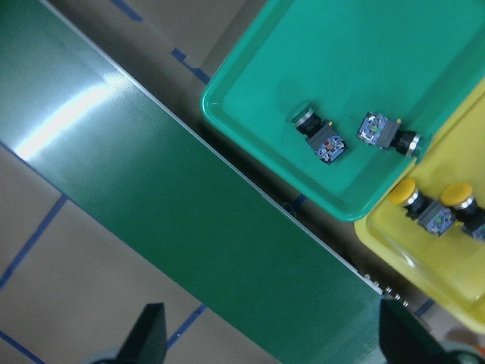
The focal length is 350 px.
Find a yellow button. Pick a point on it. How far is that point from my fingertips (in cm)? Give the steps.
Where the fingertips would meet: pixel (269, 309), depth: about 16.0 cm
Yellow button: pixel (403, 191), depth: about 43.7 cm
Ahead = object depth - fingertip depth = 43.7 - 16.0 = 27.7 cm
Right of the fingertips: about 18.6 cm
Down from the fingertips: about -4.6 cm
Straight-line distance = sqrt(ahead^2 + right^2 + down^2) = sqrt(27.7^2 + 18.6^2 + (-4.6)^2) = 33.7 cm
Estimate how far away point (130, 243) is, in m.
0.416
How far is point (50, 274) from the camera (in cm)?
50.2
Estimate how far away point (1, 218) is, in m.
0.489
